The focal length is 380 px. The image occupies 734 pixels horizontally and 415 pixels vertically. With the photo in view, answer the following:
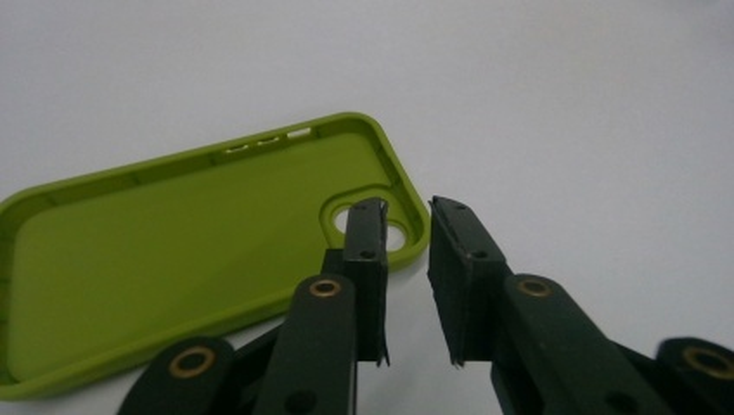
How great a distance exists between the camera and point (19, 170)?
0.158 metres

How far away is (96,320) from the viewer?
0.128 meters

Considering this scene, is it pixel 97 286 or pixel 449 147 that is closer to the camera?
pixel 97 286

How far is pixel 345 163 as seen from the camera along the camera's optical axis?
0.565ft

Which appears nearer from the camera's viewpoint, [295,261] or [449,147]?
[295,261]

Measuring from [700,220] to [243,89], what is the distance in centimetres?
22.6

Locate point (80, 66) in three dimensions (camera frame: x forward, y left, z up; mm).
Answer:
(193, 149, 73)

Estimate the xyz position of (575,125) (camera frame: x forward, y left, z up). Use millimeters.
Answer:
(195, -109, 43)

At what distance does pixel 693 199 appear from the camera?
0.175m

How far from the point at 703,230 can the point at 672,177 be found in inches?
1.16

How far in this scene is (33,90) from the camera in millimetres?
182

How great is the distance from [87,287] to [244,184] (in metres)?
0.068

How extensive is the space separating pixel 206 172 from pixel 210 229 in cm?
2.9

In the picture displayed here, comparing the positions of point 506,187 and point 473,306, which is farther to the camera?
point 506,187

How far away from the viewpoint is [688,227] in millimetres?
166

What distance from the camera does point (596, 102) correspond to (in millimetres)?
206

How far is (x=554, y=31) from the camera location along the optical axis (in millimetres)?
237
